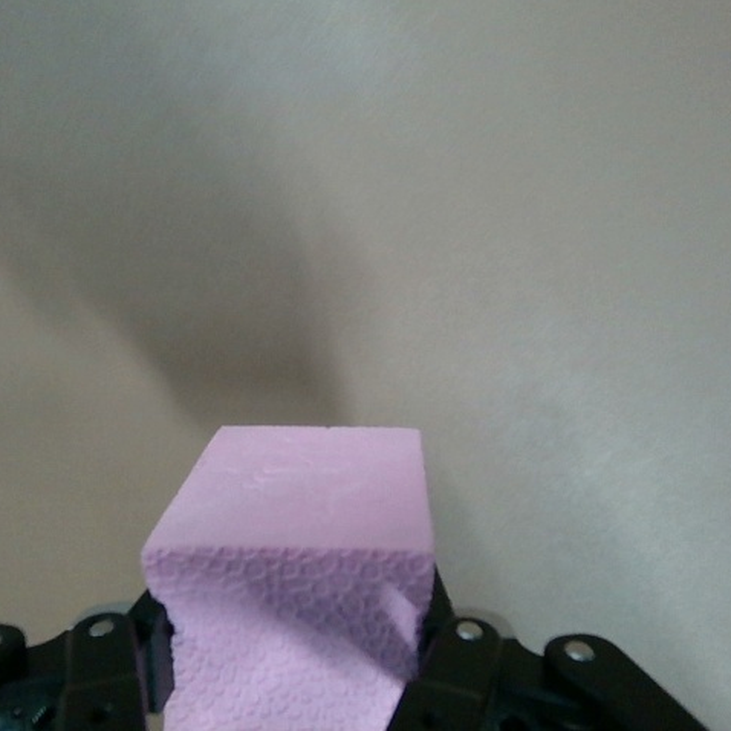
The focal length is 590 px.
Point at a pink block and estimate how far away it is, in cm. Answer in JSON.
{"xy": [288, 555], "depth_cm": 11.6}
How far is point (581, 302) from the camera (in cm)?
24.3
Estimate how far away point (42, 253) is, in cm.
25.3
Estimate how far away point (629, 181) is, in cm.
23.0
